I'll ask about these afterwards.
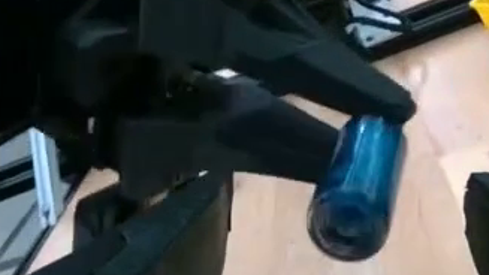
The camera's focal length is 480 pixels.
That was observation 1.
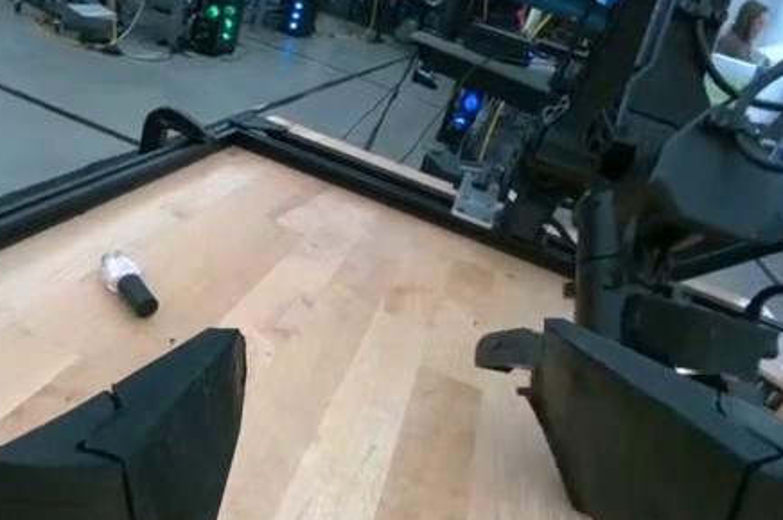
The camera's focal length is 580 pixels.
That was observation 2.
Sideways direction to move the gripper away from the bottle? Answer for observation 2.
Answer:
right
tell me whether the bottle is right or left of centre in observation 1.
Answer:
right
